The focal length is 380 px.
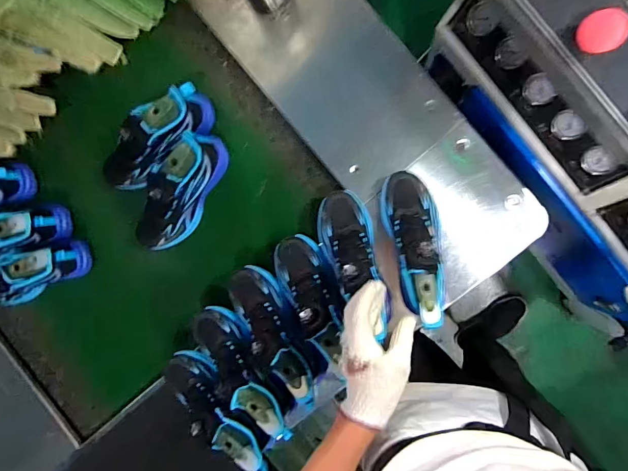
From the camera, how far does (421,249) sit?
554 mm

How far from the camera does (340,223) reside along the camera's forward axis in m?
0.653

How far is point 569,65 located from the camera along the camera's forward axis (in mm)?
412

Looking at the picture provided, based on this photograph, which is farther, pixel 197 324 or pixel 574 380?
pixel 574 380

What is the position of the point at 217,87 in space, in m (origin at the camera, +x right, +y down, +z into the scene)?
(-0.189, -0.293, 0.766)

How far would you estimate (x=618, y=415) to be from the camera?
1216 mm

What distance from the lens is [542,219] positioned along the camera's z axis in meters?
0.634

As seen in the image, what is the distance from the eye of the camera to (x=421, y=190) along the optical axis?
62.9 cm

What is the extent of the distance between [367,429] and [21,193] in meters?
0.813

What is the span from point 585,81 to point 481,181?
267mm

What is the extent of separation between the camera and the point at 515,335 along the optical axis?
1258 mm

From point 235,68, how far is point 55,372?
0.751m

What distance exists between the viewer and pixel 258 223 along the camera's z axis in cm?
78.2

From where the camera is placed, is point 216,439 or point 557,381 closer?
point 216,439

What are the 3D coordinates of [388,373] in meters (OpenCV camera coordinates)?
(0.091, 0.167, 0.454)

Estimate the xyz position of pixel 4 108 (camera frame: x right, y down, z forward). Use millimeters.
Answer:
(-549, -226, 710)

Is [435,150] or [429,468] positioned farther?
[435,150]

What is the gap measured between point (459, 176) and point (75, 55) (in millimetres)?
710

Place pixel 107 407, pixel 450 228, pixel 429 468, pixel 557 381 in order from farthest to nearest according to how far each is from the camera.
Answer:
pixel 557 381
pixel 107 407
pixel 450 228
pixel 429 468

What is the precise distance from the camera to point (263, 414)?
2.069 ft

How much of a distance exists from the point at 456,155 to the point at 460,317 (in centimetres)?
79.9

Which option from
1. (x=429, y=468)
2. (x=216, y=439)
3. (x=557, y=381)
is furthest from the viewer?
(x=557, y=381)

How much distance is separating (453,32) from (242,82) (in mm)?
415
